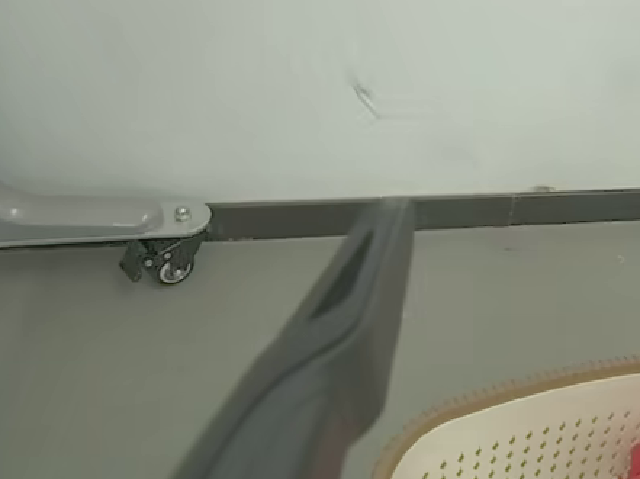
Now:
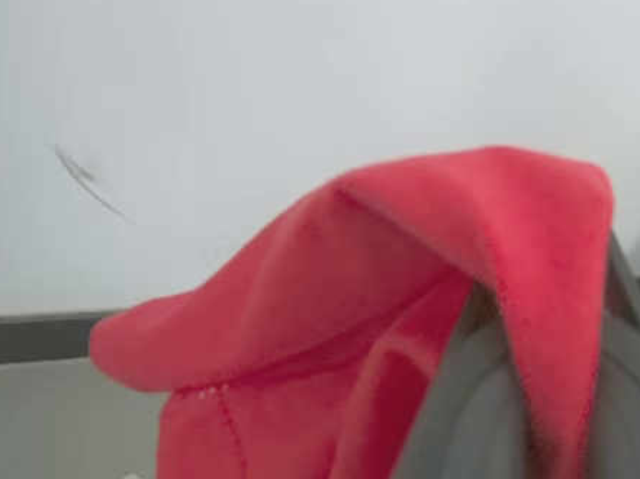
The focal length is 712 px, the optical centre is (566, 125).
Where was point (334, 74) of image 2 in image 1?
[520, 6]
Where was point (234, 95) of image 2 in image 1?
[454, 25]
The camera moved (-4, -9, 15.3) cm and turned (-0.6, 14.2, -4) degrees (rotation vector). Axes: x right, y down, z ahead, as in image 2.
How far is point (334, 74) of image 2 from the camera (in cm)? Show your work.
In image 1: (520, 6)
Lens distortion: small
Corrected for the turn = (520, 6) rotated by (0.6, -14.2, 4) degrees = (345, -17)
Parallax in y = -17 - 74 = -91 px
Pixels from centre = -17 - 125 = -142 px
Depth = (focal length × move down - pixels from centre × move ahead) / parallax = (712 × (-9) - (-142) × 15.3) / (-91) = (-6408 - (-2172.6)) / (-91) = -4235.4 / (-91) = 46.5 cm
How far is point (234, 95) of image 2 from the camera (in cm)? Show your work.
In image 1: (454, 25)
Lens distortion: small
Corrected for the turn = (454, 25) rotated by (0.6, -14.2, 4) degrees = (270, -5)
Parallax in y = -5 - 95 = -100 px
Pixels from centre = -5 - 125 = -130 px
Depth = (focal length × move down - pixels from centre × move ahead) / parallax = (712 × (-9) - (-130) × 15.3) / (-100) = (-6408 - (-1989)) / (-100) = -4419 / (-100) = 44.2 cm
